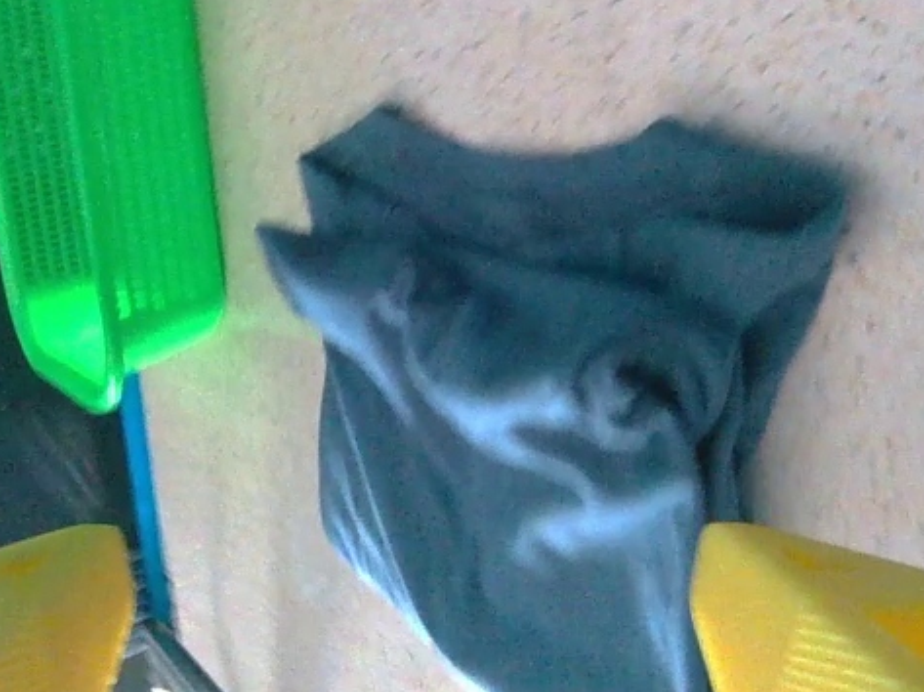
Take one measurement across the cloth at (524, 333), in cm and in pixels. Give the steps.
True span ≈ 21.5 cm
Edge pixels: (444, 653), (569, 155)
Span in the image = √((569 - 444)² + (653 - 155)²) = 513 px
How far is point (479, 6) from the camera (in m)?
0.309
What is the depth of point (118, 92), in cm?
44.7
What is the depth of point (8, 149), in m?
0.622
